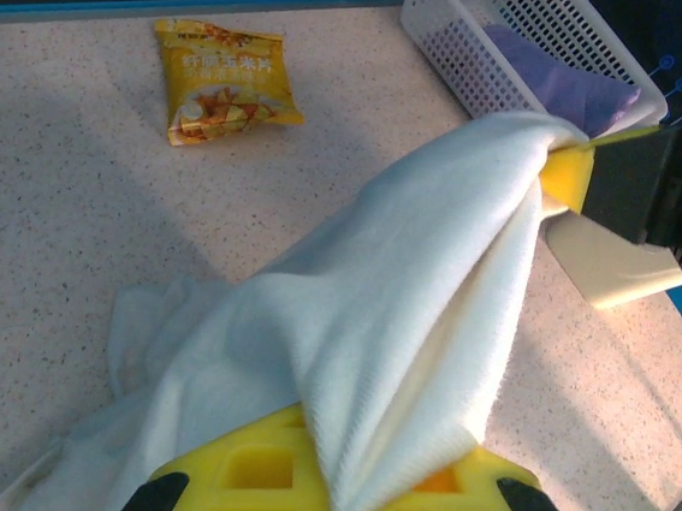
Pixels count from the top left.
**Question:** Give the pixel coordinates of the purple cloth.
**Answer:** column 563, row 79

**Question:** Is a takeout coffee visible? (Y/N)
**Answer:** N

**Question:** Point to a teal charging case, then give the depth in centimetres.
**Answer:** teal charging case not visible

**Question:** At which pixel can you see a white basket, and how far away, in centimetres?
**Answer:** column 516, row 37, 63.6cm

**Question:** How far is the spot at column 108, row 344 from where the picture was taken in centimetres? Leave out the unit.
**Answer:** 35.5

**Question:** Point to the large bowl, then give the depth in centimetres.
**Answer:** not in frame

